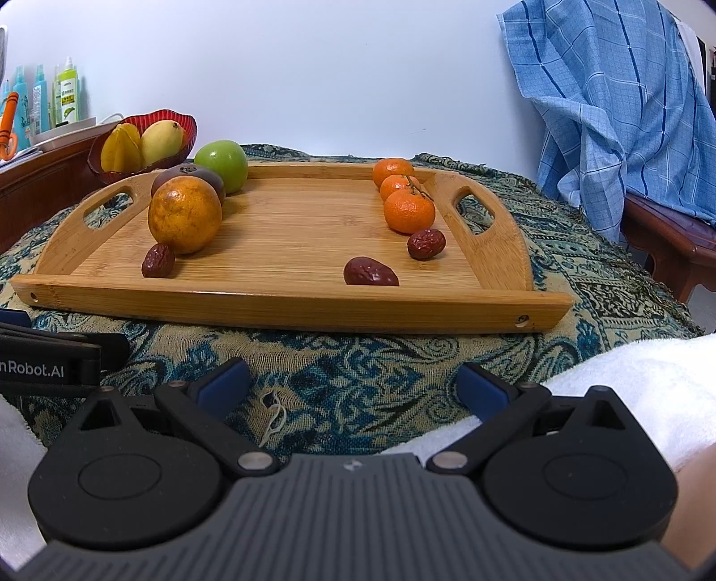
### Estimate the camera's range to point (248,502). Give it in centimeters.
4.4

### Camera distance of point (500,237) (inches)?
8.3

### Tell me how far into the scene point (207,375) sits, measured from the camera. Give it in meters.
0.100

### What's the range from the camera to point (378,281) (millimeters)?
172

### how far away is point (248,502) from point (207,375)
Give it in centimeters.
6.4

